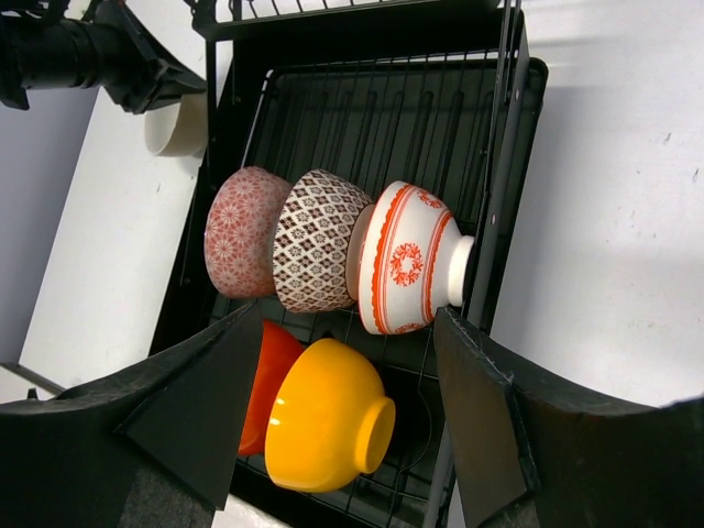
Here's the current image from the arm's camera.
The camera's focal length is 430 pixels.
measured fingertip distance to the yellow-orange bowl at <333, 417> ... 0.155 metres
the red-on-white bowl at <416, 252> distance (gripper tips) ... 0.130 metres
